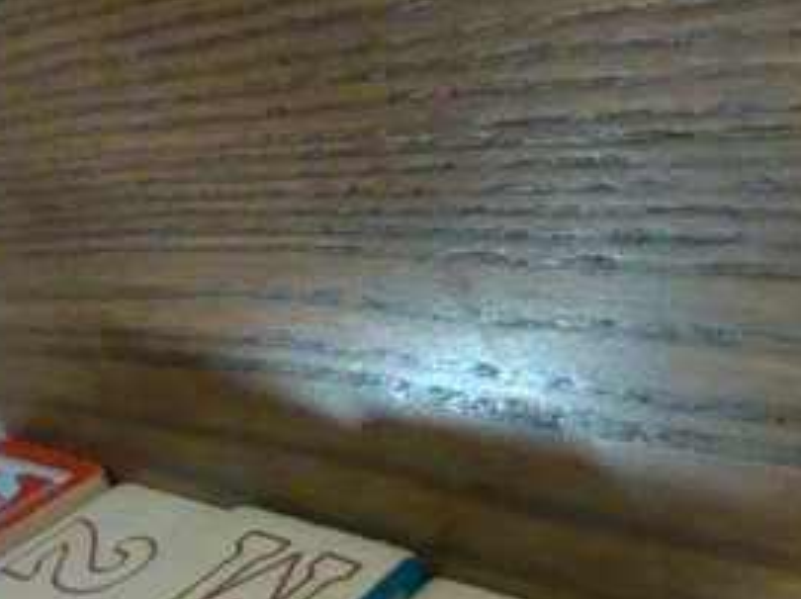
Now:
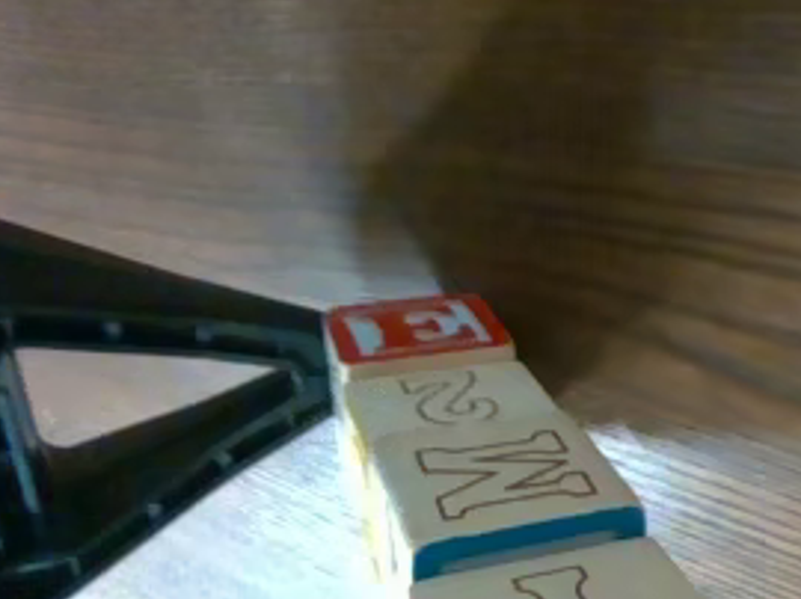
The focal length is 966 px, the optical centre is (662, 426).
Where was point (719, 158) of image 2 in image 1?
[84, 235]
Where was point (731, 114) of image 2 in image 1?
[63, 178]
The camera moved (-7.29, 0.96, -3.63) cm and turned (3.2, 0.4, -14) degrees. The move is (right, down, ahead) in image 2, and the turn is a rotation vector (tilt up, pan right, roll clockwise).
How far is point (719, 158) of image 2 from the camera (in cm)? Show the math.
Same point in image 1: (84, 235)
Lens distortion: small
With the camera's turn undone = (84, 235) rotated by (-3.2, -0.4, 14) degrees = (139, 156)
Disparity in x = 139 - 719 = -580 px
Pixels from centre = 139 - 662 = -523 px
Depth = (focal length * move right - pixels from centre * move ahead) / disparity = (966 * (-7.29) - (-523) * (-3.63)) / (-580) = (-7042.14 - 1898.49) / (-580) = -8940.63 / (-580) = 15.4 cm
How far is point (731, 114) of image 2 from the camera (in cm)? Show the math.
Same point in image 1: (63, 178)
Lens distortion: small
With the camera's turn undone = (63, 178) rotated by (-3.2, -0.4, 14) degrees = (134, 98)
Disparity in x = 134 - 731 = -597 px
Pixels from centre = 134 - 662 = -528 px
Depth = (focal length * move right - pixels from centre * move ahead) / disparity = (966 * (-7.29) - (-528) * (-3.63)) / (-597) = (-7042.14 - 1916.64) / (-597) = -8958.78 / (-597) = 15.0 cm
